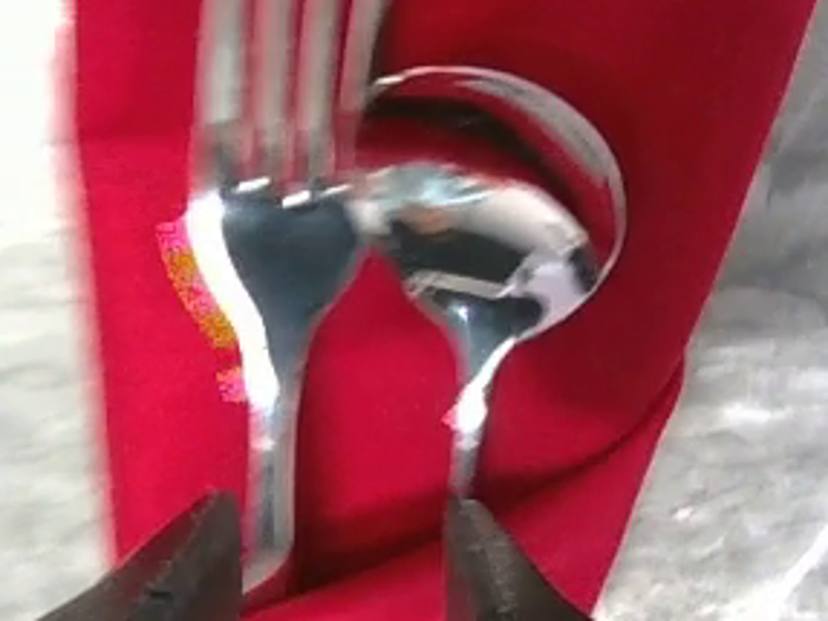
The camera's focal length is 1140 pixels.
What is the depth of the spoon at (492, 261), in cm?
14.8
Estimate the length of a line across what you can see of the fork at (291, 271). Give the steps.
Real size ≈ 2.1 cm
Opposite edges: (195, 262), (349, 278)
Size in the image = √((349 - 195)² + (278 - 262)²) = 155 px
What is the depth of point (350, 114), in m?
0.14
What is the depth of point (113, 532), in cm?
20.5
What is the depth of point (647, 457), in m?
0.18
